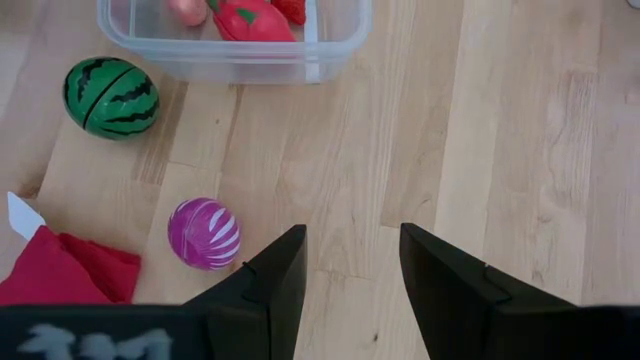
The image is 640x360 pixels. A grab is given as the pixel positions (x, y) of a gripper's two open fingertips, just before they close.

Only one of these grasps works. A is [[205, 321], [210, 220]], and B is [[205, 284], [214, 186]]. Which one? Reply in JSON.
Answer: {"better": "B", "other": "finger_hits_object"}

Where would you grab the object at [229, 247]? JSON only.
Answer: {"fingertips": [[207, 186], [212, 283]]}

